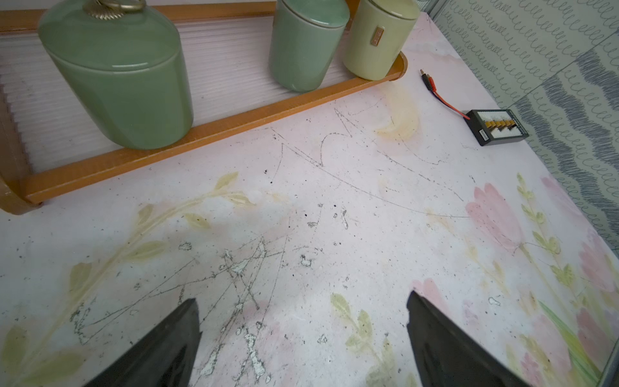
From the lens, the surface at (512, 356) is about 0.249 meters away.
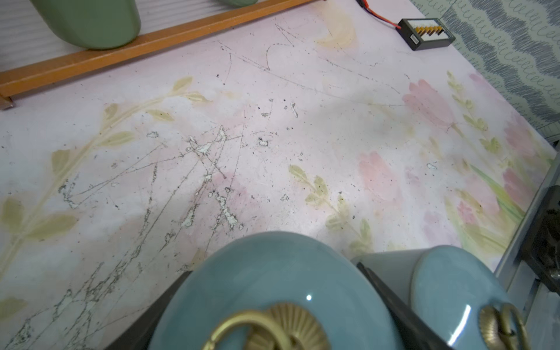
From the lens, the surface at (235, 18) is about 0.260 meters away.
